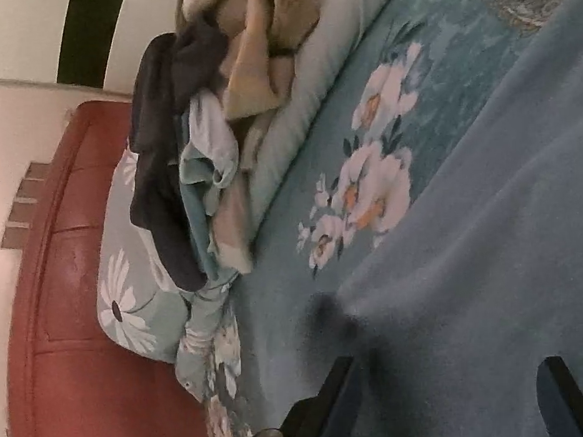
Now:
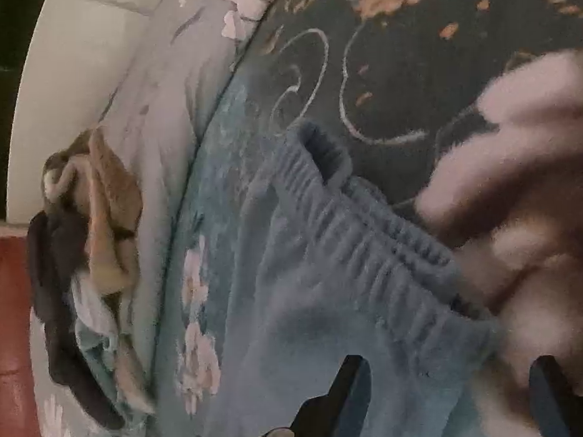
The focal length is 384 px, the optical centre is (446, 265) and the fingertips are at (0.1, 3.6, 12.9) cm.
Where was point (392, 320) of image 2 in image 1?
out of view
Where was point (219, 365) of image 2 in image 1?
[415, 186]
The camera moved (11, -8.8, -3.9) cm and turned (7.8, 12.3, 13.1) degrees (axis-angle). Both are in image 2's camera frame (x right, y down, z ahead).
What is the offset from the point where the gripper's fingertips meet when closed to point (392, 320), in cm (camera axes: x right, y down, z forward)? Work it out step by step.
In image 1: out of view, so can't triangulate
Depth: about 12.5 cm
Right of the camera = (x - centre x) * depth / focal length = (392 - 446) * 12.5 / 384 = -1.8 cm
Down from the camera = (y - centre y) * depth / focal length = (320 - 265) * 12.5 / 384 = 1.8 cm
From the fingertips = (right, down, depth) - fingertips = (-1.8, 1.8, 12.5) - (0.1, 3.6, 12.9) = (-1.9, -1.8, -0.4) cm
Would the fingertips close on that exact spot? no
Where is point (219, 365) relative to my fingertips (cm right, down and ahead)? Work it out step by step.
In image 1: (415, 186)
Lens distortion: too large to triangulate
Depth: about 27.5 cm
Right of the camera: about -19.2 cm
Down from the camera: about 8.4 cm
From the fingertips = (right, down, depth) - fingertips = (-19.2, 8.4, 27.5) - (0.1, 3.6, 12.9) = (-19.3, 4.8, 14.6) cm
Would the fingertips close on that exact spot? no
